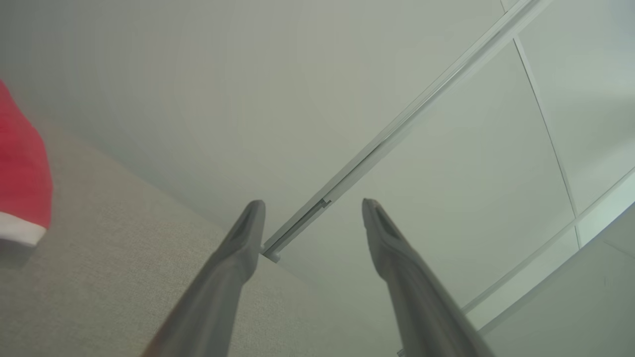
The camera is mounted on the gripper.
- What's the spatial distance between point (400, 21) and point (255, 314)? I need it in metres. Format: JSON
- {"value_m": 0.724}
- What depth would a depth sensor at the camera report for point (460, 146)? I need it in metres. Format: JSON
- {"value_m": 0.811}
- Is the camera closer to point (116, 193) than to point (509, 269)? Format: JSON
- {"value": true}
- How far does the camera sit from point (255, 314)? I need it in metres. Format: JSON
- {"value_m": 0.340}
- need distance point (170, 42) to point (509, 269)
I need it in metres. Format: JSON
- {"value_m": 1.572}
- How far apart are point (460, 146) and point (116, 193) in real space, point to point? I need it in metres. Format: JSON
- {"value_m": 0.906}
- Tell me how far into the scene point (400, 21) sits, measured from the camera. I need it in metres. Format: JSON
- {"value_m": 0.606}
